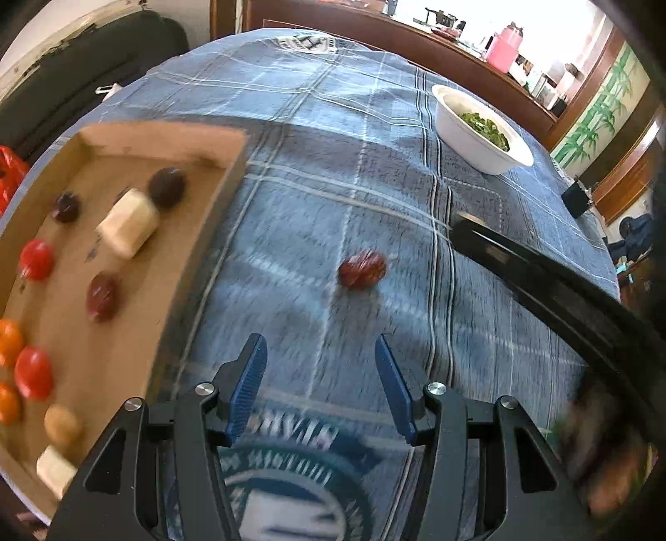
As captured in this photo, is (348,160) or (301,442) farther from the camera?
(348,160)

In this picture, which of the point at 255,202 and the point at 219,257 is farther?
the point at 255,202

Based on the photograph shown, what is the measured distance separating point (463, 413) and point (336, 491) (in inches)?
3.71

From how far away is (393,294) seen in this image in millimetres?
160

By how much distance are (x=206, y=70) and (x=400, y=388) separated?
414 millimetres

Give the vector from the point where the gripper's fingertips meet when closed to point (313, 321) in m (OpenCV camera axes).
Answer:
(-0.004, -0.007, 0.013)

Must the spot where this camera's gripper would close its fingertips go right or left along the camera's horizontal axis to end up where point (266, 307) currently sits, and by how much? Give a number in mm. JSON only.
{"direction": "left", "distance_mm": 30}

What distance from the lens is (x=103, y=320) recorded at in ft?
0.374

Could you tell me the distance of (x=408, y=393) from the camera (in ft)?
0.245

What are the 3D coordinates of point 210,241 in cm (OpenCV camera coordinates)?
(-6.9, -2.0, 15.0)

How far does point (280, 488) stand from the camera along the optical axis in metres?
0.100

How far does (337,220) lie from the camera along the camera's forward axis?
6.97 inches

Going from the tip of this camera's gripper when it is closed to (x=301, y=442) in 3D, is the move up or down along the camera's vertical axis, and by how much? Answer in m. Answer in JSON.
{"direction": "down", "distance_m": 0.055}

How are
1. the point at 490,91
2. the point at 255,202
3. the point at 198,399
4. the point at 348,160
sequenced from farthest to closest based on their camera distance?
the point at 490,91 > the point at 348,160 > the point at 255,202 > the point at 198,399

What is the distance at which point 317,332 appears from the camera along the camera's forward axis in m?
0.142

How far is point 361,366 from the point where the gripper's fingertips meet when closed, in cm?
3.1

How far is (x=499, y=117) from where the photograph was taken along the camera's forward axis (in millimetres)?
245

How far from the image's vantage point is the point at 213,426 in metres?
0.063

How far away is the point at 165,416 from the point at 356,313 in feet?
0.376

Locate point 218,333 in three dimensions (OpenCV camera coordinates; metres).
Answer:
(-0.056, 0.034, 0.132)

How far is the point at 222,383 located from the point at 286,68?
0.393 metres

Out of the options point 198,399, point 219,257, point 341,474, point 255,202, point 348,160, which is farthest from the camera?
point 348,160

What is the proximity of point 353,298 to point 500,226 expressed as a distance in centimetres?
18.0

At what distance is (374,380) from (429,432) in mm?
75

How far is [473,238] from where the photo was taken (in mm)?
108

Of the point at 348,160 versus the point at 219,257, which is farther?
the point at 348,160

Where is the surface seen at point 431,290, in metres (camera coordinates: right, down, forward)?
(0.076, 0.012, 0.165)
